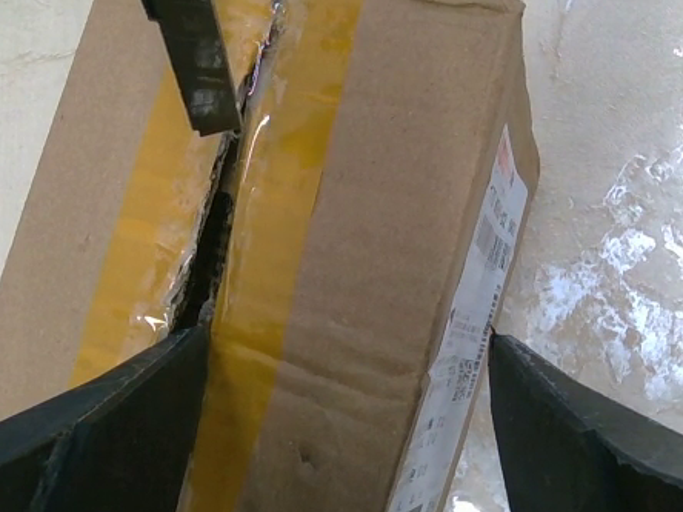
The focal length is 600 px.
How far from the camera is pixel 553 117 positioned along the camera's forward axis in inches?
10.11

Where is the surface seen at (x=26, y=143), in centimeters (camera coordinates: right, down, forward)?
(-17.2, -6.2, 33.7)

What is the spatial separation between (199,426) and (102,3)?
4.39 inches

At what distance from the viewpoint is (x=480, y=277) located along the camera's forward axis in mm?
157

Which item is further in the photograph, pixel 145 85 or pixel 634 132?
pixel 634 132

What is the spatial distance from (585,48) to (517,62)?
14.7cm

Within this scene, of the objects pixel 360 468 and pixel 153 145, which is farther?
pixel 153 145

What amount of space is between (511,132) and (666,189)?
0.422 feet

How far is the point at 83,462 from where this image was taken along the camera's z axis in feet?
0.29

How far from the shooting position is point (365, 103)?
0.14 m

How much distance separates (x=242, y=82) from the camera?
14.4 cm

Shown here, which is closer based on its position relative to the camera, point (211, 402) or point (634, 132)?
point (211, 402)

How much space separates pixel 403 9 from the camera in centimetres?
13.5

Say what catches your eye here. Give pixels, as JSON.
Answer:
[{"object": "white label", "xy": [469, 335]}]

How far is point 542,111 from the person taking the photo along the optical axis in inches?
10.18

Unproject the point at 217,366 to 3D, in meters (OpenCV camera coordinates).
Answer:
(-0.028, 0.025, 0.139)

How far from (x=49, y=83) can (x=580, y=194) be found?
28.5 centimetres

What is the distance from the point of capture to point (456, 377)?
0.530 ft
